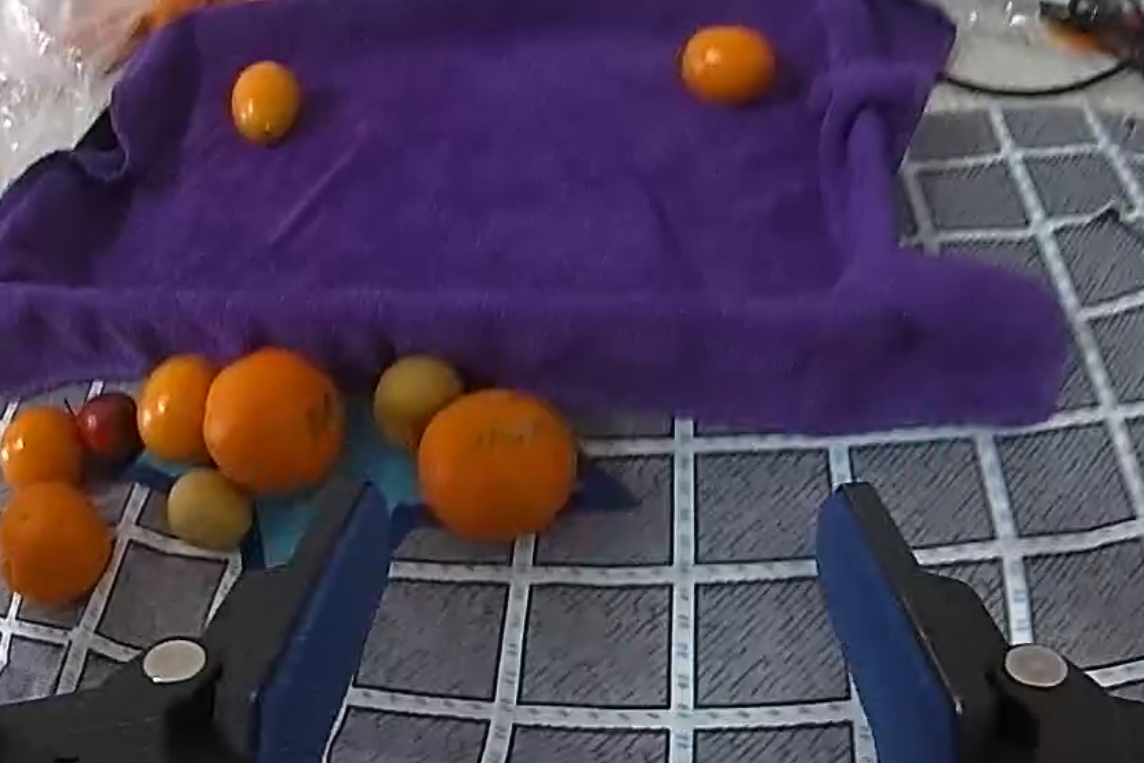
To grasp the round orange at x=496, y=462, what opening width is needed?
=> 4.1 centimetres
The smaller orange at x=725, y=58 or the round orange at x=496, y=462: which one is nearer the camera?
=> the round orange
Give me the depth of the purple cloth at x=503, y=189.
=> 31.2 centimetres
